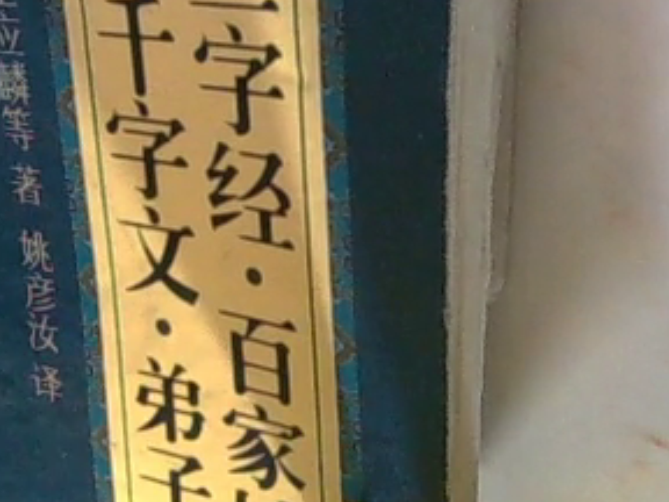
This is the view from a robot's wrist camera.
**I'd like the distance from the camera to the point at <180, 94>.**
about 0.088 meters

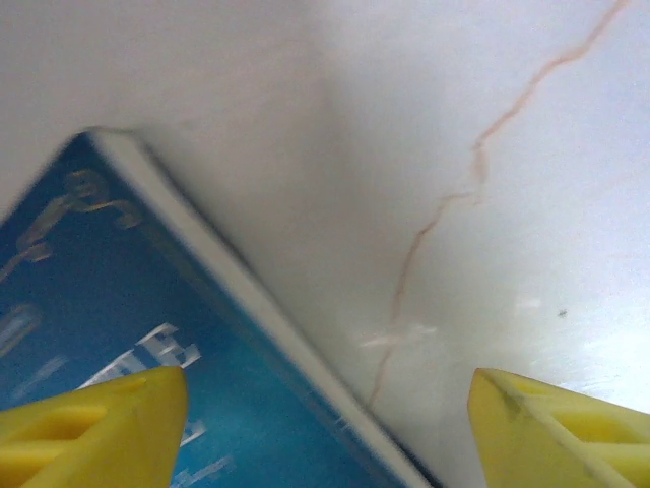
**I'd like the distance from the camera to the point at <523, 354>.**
about 0.107 meters

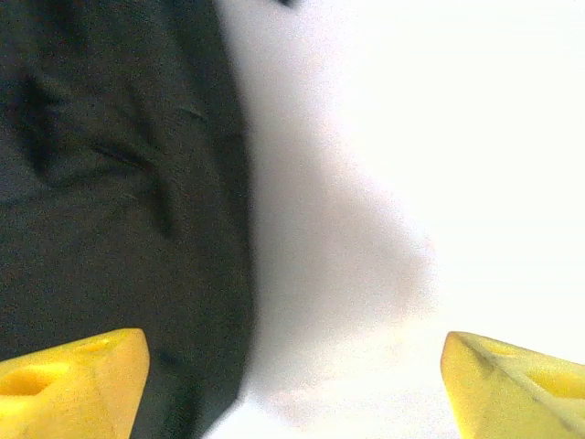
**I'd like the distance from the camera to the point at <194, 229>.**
about 0.197 meters

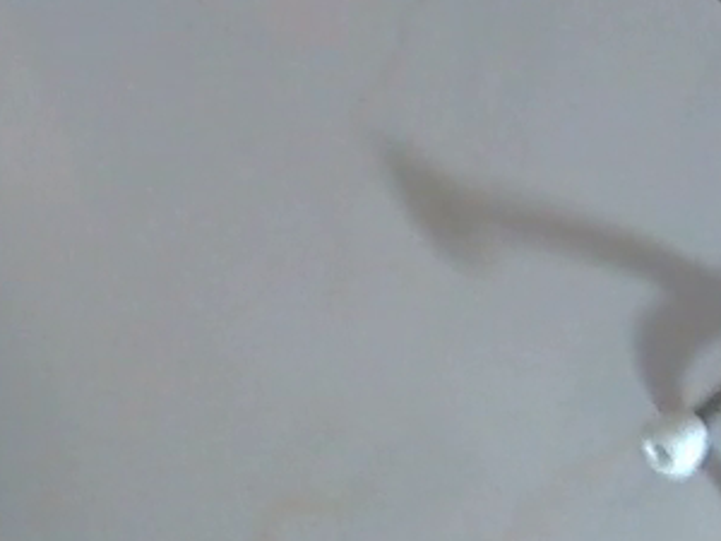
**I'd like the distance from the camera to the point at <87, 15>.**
about 0.302 meters

